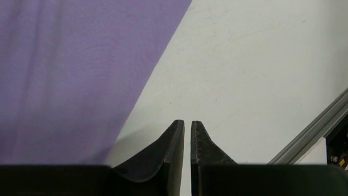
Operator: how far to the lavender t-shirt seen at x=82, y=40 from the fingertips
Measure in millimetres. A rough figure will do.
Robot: about 90 mm
